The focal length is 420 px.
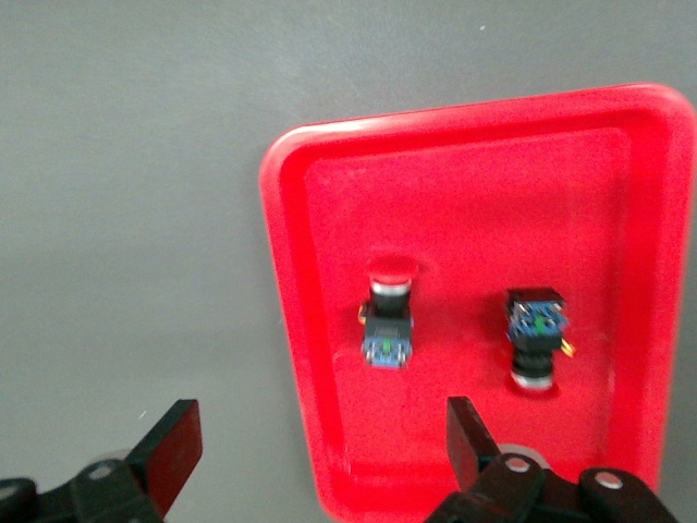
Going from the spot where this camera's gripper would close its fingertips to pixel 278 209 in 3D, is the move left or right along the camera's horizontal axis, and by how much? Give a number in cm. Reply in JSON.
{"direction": "left", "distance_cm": 3.9}

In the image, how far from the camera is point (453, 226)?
29.7 cm

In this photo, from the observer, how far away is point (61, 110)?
30.2 centimetres

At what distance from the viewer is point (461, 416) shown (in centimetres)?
13.2

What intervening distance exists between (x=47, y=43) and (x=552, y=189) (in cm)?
35.9

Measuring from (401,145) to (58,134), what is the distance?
0.25 metres

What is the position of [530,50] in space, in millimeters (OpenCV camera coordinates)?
(111, -133, 259)

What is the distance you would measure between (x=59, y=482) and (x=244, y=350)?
0.26 m

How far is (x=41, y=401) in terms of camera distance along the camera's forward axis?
39.0 cm

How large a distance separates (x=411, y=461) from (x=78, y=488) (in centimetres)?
31.1

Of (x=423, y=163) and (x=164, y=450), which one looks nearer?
(x=164, y=450)

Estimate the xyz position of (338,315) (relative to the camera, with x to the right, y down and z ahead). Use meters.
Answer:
(-0.011, 0.038, 0.328)

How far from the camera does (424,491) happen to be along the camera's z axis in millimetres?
369

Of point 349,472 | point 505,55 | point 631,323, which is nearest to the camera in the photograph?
point 505,55

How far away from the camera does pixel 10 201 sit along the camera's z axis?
12.99 inches

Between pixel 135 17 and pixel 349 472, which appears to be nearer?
pixel 135 17

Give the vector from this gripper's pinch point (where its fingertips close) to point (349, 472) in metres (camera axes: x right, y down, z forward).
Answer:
(0.008, 0.122, 0.212)

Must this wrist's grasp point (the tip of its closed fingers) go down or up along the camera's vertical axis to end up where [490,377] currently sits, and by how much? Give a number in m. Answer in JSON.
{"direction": "down", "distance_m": 0.025}

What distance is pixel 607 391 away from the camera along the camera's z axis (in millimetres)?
324

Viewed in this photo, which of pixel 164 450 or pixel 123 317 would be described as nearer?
pixel 164 450

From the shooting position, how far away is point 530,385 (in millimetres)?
296

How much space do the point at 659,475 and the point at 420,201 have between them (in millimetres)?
303

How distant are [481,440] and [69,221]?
34.5 centimetres

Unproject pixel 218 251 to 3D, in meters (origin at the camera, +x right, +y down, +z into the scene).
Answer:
(-0.103, -0.012, 0.324)

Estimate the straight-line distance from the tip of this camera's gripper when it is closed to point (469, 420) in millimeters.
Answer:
60

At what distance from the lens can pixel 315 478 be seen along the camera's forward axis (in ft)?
1.26

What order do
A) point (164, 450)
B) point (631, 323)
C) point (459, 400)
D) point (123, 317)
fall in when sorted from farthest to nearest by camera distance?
point (123, 317), point (631, 323), point (459, 400), point (164, 450)
